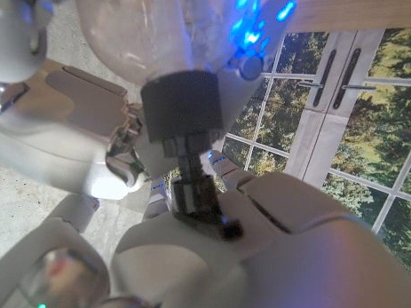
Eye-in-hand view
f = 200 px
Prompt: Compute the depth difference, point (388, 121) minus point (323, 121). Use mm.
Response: -72

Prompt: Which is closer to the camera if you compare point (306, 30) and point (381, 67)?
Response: point (381, 67)

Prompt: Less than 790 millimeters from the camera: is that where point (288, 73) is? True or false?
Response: True

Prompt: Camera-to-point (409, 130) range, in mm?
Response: 458

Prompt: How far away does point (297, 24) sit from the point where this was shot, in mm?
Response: 539

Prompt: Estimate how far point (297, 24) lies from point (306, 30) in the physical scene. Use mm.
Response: 42

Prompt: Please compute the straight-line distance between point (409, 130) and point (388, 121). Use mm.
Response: 35

